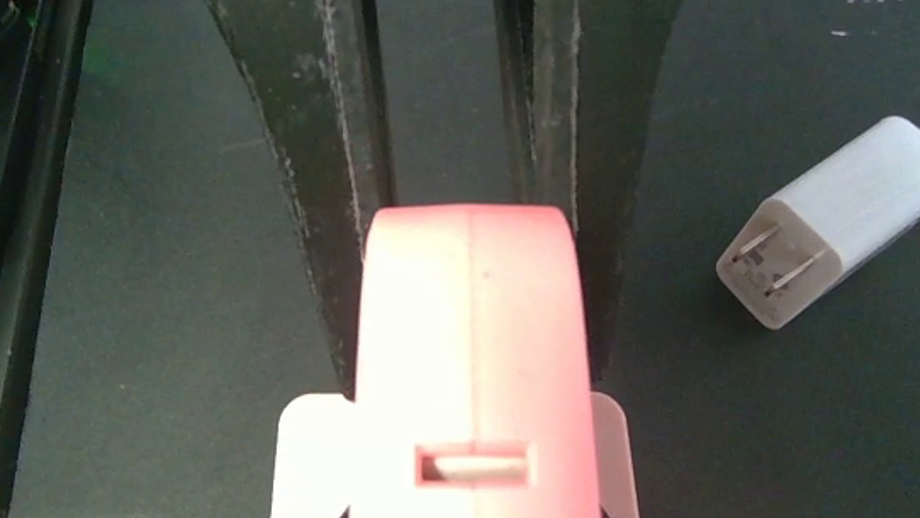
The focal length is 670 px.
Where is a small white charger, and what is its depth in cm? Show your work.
Position in the image: (817, 230)
Opposite edges: (805, 175), (869, 259)
Span in the image = √((869 − 805)² + (259 − 175)²) = 106 px
Actual span ≈ 2.8 cm
Depth = focal length × actual span ÷ span in the image = 670 × 2.8 ÷ 106 = 17.7 cm
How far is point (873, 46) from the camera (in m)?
0.267
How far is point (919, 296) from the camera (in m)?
0.218
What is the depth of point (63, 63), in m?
0.267
